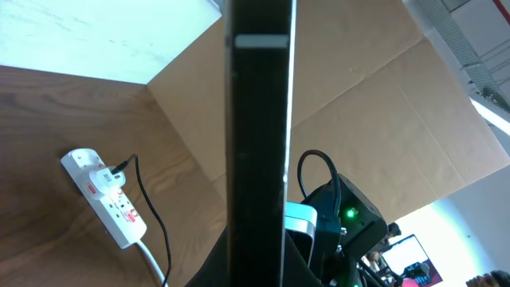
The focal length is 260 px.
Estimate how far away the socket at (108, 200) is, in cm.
48.0
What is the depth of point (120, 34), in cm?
59.8
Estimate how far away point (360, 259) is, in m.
0.251
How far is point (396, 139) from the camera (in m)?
0.738
